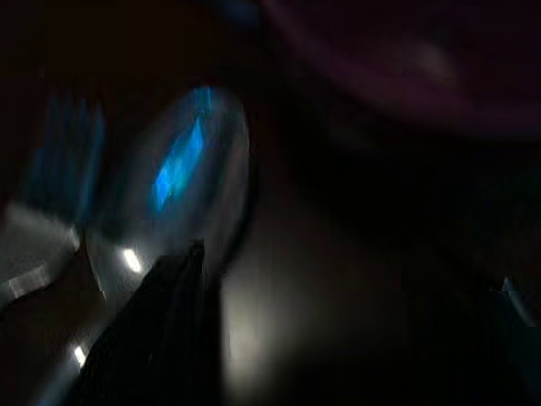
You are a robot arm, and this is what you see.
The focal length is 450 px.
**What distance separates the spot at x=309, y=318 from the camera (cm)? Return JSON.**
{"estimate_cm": 11.4}

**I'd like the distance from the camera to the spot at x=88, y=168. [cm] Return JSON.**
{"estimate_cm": 13.0}

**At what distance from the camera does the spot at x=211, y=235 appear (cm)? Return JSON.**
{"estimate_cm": 11.8}

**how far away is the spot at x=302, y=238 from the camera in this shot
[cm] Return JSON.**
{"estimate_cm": 12.1}

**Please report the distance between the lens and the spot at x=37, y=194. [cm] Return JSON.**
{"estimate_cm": 12.8}

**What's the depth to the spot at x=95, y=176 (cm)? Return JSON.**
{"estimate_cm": 12.9}

